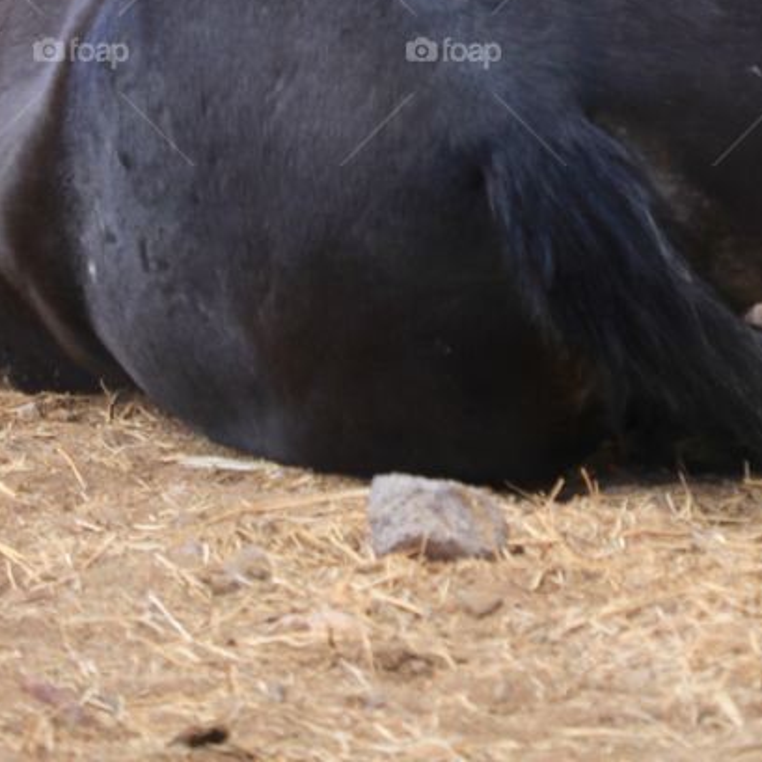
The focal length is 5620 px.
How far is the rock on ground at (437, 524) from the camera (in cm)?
638.3
